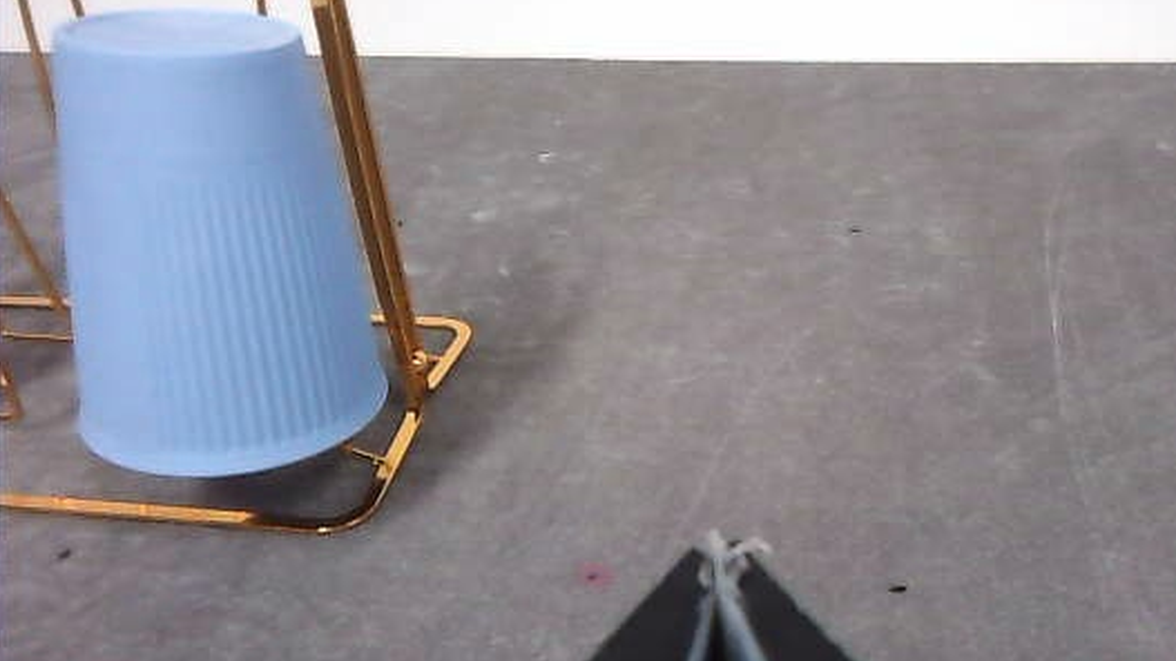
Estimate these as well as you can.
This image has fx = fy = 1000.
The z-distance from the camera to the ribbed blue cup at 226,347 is 25.8 cm.
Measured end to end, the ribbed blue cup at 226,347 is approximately 11.8 cm.
